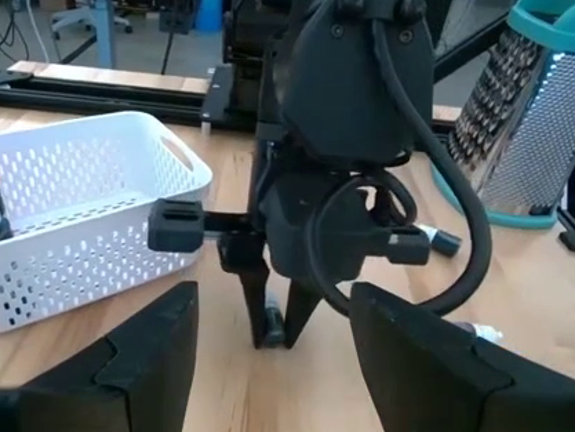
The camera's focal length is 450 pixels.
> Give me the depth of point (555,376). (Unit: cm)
Point (555,376) sits about 6.6 centimeters away.
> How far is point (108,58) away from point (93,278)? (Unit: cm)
Roughly 204.2 centimeters in a straight line.
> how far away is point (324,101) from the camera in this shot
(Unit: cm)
Depth: 18.5 centimeters.
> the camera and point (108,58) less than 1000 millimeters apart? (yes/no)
no
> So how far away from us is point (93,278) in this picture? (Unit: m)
It's roughly 0.308 meters from the lens.
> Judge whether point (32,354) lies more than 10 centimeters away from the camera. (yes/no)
yes
